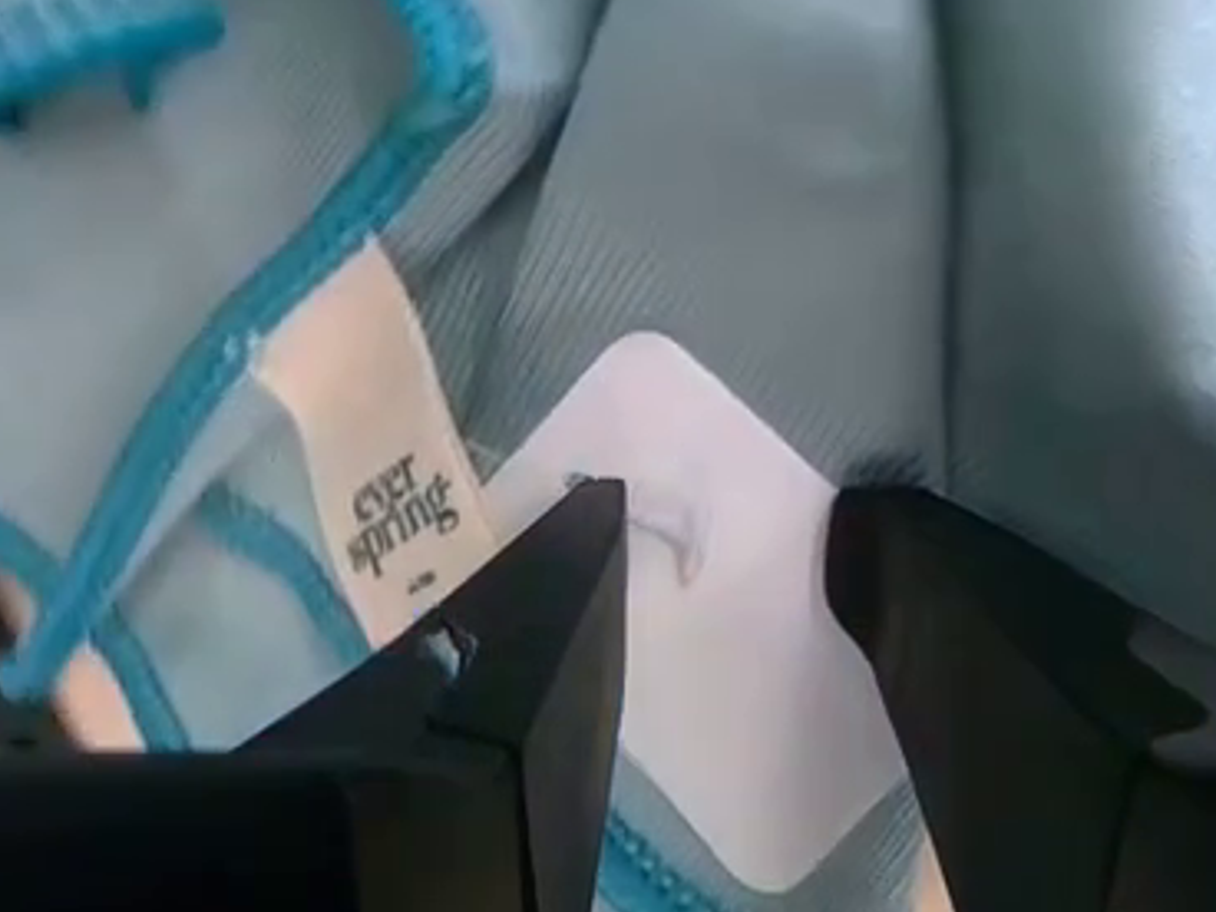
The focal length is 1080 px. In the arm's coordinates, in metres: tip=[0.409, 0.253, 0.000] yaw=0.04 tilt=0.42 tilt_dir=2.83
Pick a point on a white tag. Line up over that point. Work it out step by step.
White tag: at (755, 725)
Where the gripper would land: (775, 538)
Gap right in the image ≈ -0.001 m
Gap up in the image ≈ -0.020 m
Image right, in the arm's axes = (cos(yaw), sin(yaw)) = (cos(0.04), sin(0.04)) = (0.999, 0.040)
Image up, in the arm's axes = (-sin(yaw), cos(yaw)) = (-0.040, 0.999)
Move = gap right × image right + gap up × image up = -0.001 × (0.999, 0.040) + (-0.020) × (-0.040, 0.999) = (0.000, -0.020) m
Goal = tip + move = (0.409, 0.253) + (0.000, -0.020) = (0.409, 0.233) m
Distance to move = √(0.000² + (-0.020)²) = 0.02000 m
Lined up before the move (within 0.02 m)? 0.02000 ≥ 0.02, so no
